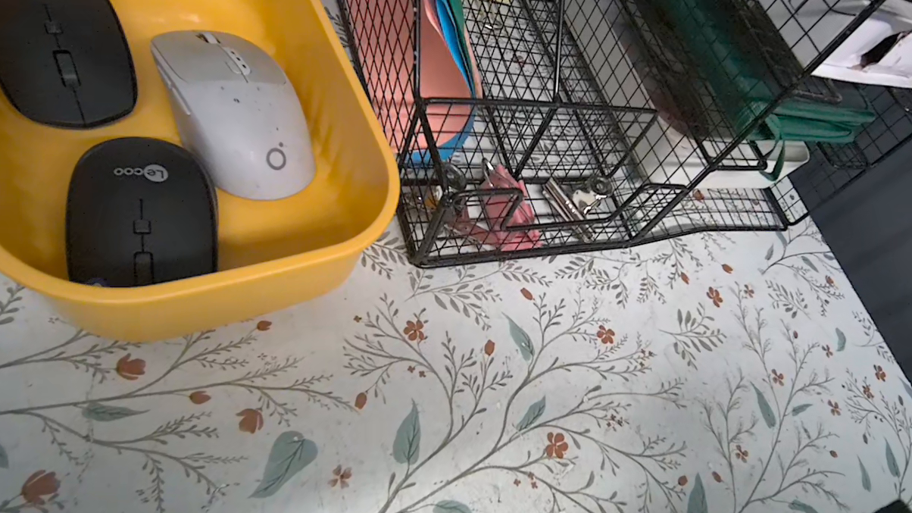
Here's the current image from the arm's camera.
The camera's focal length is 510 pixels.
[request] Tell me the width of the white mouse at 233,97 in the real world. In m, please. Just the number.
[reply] 0.061
